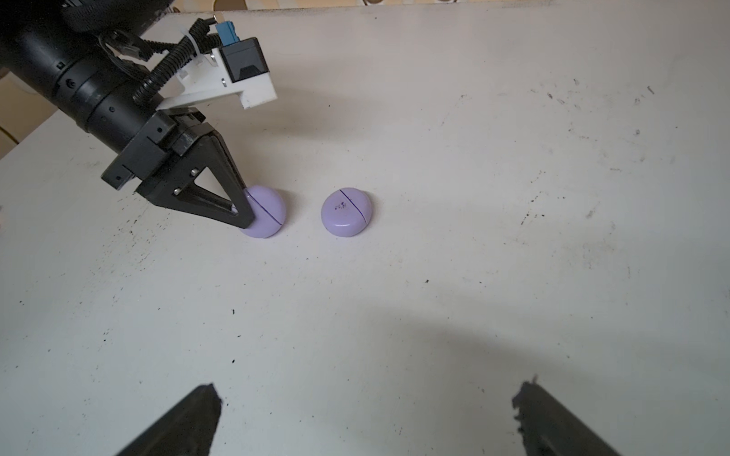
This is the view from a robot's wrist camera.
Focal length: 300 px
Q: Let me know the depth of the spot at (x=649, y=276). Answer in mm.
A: ~231 mm
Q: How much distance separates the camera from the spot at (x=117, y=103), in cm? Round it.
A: ~23 cm
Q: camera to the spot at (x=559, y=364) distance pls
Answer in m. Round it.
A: ~0.21 m
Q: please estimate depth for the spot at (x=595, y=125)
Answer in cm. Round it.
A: ~31 cm
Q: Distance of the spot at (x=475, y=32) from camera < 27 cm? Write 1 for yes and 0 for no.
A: 0
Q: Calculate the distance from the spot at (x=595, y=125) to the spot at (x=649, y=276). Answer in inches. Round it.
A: ~6 in
